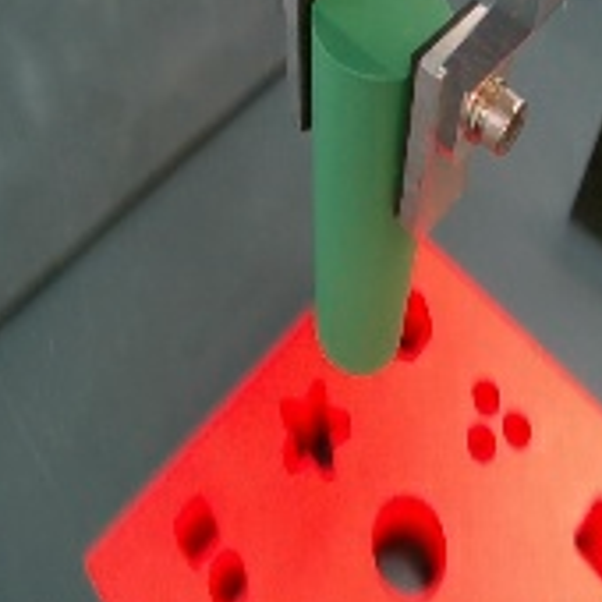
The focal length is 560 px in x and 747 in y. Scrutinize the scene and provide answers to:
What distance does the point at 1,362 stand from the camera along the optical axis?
38.6cm

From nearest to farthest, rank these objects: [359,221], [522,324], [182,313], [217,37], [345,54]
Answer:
[345,54], [359,221], [522,324], [182,313], [217,37]

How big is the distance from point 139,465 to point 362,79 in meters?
0.280

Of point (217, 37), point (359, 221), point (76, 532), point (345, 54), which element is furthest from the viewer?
point (217, 37)

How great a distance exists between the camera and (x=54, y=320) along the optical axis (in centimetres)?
39.7

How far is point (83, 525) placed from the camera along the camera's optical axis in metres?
0.336

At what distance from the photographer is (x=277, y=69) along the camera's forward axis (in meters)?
0.476

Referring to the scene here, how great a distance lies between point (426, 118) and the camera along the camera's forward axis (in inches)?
4.38

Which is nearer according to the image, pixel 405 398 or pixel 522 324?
pixel 405 398

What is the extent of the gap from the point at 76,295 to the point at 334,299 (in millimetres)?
289

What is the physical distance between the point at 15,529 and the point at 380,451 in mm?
218

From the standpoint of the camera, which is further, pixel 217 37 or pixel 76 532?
pixel 217 37

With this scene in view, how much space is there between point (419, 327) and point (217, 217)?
0.171 meters

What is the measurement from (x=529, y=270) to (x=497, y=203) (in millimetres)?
48

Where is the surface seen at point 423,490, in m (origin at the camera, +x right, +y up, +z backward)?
(0.061, -0.070, -0.276)

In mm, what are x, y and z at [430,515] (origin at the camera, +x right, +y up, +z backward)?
(65, -80, -277)

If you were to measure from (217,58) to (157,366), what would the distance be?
197mm

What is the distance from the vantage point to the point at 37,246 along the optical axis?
40.2 centimetres

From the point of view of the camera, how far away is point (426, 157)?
0.385ft

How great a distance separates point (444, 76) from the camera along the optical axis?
10.4cm

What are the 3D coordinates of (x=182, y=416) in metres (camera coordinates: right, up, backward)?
(-0.074, -0.054, -0.359)

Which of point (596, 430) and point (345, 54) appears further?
point (596, 430)

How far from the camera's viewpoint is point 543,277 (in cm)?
37.7
